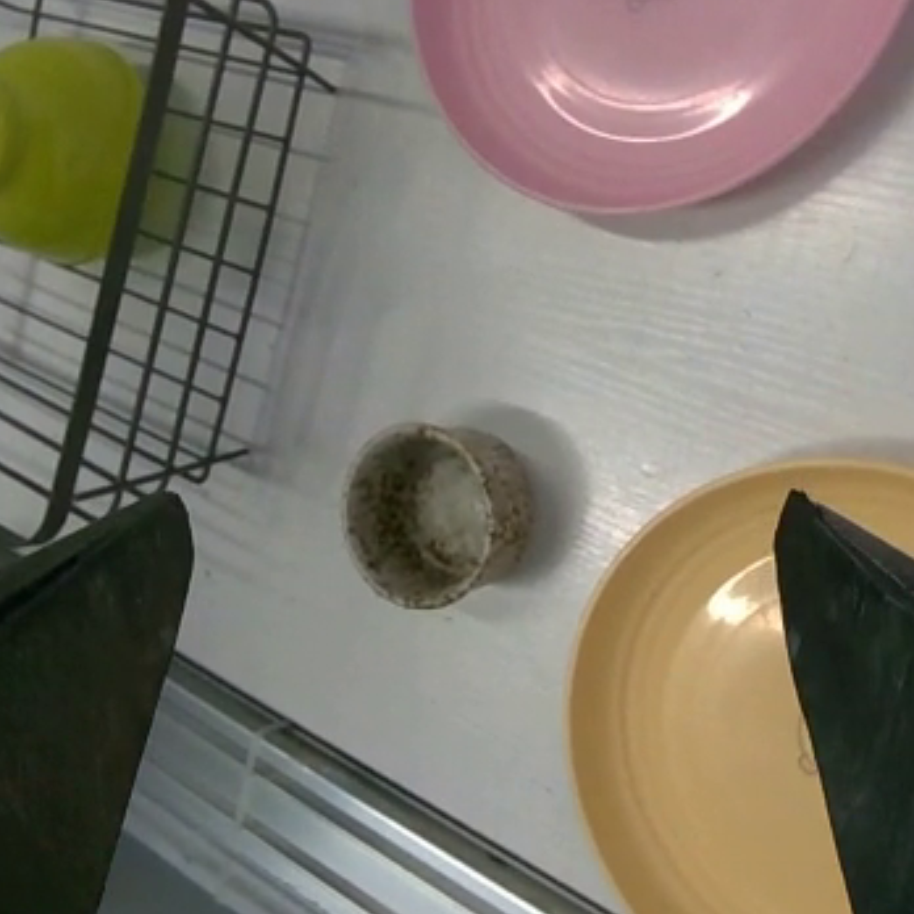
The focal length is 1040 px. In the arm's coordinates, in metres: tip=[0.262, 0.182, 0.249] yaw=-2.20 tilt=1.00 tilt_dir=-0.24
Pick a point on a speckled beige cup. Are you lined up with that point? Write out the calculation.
Speckled beige cup: at (437, 505)
Spot straight below the gripper: (846, 459)
Error right in the picture ≈ -0.171 m
Error up in the picture ≈ -0.025 m
Picture right, in the arm's axes = (cos(yaw), sin(yaw)) = (cos(-2.20), sin(-2.20)) = (-0.589, -0.808)
Picture up, in the arm's axes = (-sin(yaw), cos(yaw)) = (0.808, -0.589)
Move = error right × picture right + error up × picture up = -0.171 × (-0.589, -0.808) + (-0.025) × (0.808, -0.589) = (0.081, 0.153) m
New position = tip + move = (0.262, 0.182) + (0.081, 0.153) = (0.343, 0.335) m
Length of the move = √(0.081² + 0.153²) = 0.173 m
Lined up (within 0.02 m)? 0.173 ≥ 0.02, so no
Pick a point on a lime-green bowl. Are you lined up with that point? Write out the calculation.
Lime-green bowl: at (40, 122)
Spot straight below the gripper: (846, 459)
Error right in the picture ≈ -0.337 m
Error up in the picture ≈ 0.144 m
Picture right, in the arm's axes = (cos(yaw), sin(yaw)) = (cos(-2.20), sin(-2.20)) = (-0.589, -0.808)
Picture up, in the arm's axes = (-sin(yaw), cos(yaw)) = (0.808, -0.589)
Move = error right × picture right + error up × picture up = -0.337 × (-0.589, -0.808) + 0.144 × (0.808, -0.589) = (0.315, 0.187) m
New position = tip + move = (0.262, 0.182) + (0.315, 0.187) = (0.577, 0.369) m
Length of the move = √(0.315² + 0.187²) = 0.366 m
Lined up (within 0.02 m)? 0.366 ≥ 0.02, so no
